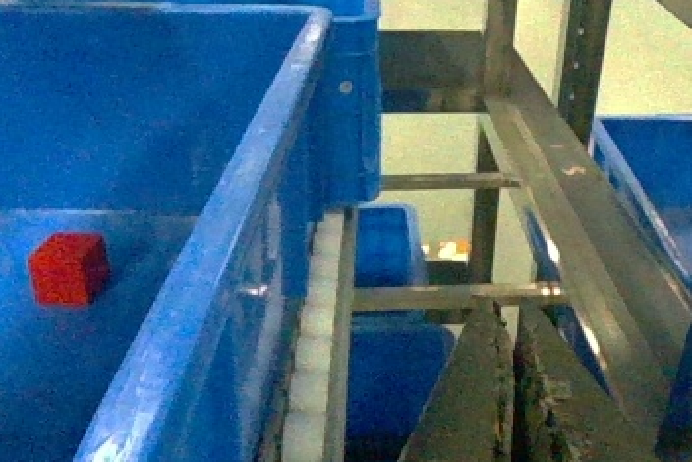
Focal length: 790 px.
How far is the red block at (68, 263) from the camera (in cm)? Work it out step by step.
Real size ~ 4.8 cm
Edge pixels: (68, 232), (68, 305)
Size in the image = 305 - 232 = 73 px
Distance = focal length * real size / size in the image = 790 * 4.8 / 73 = 51.9 cm
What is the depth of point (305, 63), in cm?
45.4
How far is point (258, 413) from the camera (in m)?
0.385
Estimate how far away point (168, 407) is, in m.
0.199
